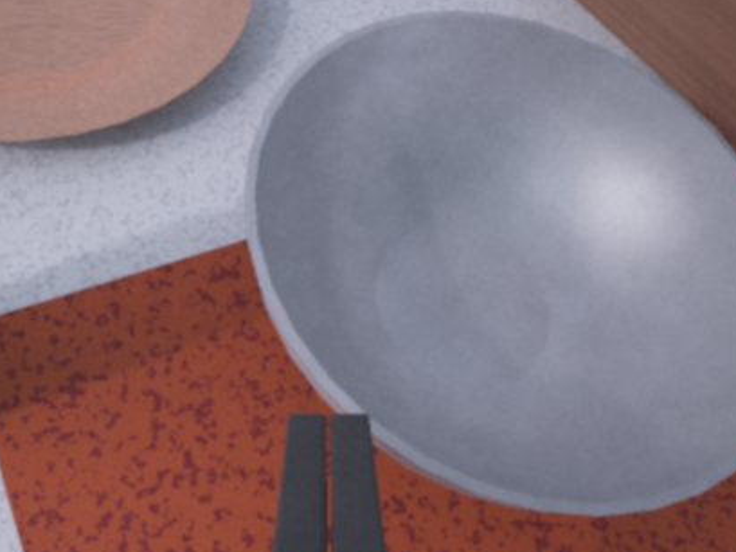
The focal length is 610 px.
lens-to-surface at column 321, row 268 distance (mm):
226
the surface at column 706, row 371 depth estimate (mm):
213
the bowl at column 522, row 265 to the surface at column 180, row 391 straight line (mm):
147
camera depth of the surface at column 245, row 9 (mm):
283
the bowl at column 522, row 265 distance to camera (mm):
261
the surface at column 342, row 65 depth (mm):
219
